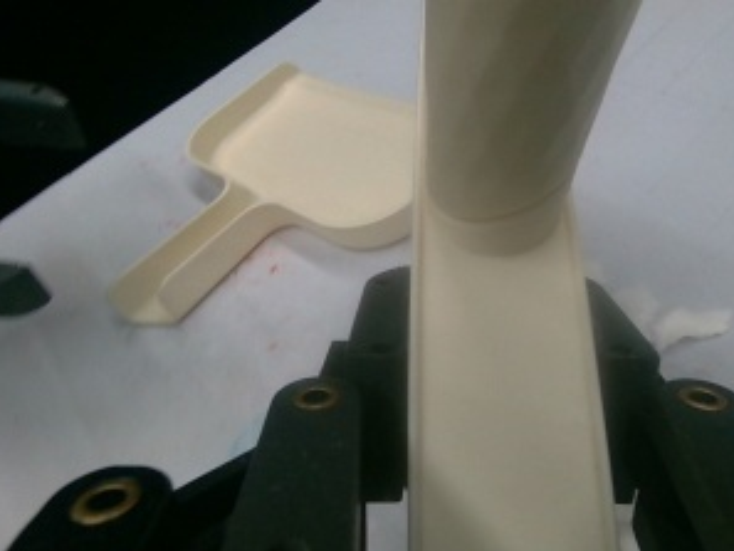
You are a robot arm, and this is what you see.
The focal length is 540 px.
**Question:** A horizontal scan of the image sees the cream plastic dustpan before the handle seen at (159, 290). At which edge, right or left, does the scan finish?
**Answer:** Left

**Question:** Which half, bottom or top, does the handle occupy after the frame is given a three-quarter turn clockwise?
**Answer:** Bottom

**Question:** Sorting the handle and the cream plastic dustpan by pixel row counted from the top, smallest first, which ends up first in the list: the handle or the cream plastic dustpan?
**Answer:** The cream plastic dustpan

